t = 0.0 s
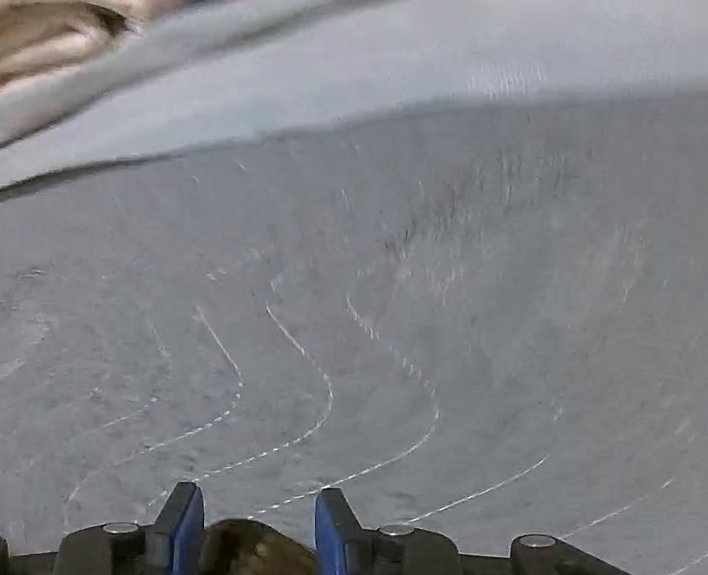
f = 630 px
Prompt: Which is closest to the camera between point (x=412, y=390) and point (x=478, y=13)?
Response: point (x=412, y=390)

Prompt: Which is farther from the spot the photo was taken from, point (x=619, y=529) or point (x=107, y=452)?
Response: point (x=107, y=452)

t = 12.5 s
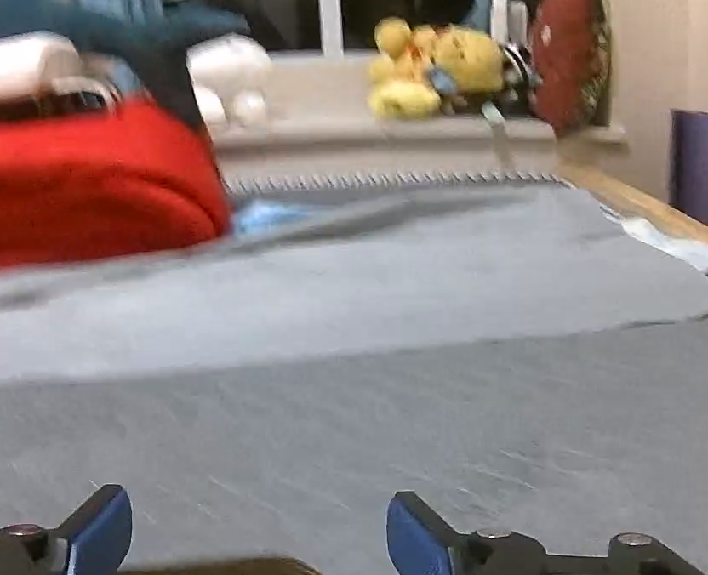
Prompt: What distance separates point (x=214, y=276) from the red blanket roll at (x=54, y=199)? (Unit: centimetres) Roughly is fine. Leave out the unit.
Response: 28

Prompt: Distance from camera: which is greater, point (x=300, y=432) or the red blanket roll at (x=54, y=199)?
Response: red blanket roll at (x=54, y=199)

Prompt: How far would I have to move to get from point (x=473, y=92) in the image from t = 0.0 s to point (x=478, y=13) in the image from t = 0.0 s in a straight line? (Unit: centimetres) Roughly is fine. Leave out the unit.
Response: 12

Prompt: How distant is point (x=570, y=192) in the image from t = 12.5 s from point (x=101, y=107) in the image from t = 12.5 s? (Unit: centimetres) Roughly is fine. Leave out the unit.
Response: 88

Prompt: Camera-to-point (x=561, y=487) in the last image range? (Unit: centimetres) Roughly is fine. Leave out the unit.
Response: 49

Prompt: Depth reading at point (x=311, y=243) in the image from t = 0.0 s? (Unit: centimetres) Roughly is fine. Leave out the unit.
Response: 35

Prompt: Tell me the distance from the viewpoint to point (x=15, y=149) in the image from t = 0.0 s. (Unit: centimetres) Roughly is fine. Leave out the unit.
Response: 70

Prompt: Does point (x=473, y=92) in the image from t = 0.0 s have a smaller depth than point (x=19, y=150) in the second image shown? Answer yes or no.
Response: Yes

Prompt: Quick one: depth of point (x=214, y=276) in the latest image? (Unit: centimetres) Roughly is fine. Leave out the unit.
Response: 90

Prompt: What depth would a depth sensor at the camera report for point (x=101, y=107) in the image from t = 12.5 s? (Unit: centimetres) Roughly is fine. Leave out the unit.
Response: 101

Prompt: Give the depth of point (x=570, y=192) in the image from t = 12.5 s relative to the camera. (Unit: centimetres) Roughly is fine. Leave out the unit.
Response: 120

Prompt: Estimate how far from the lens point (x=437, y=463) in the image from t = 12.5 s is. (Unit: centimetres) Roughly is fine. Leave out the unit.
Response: 53

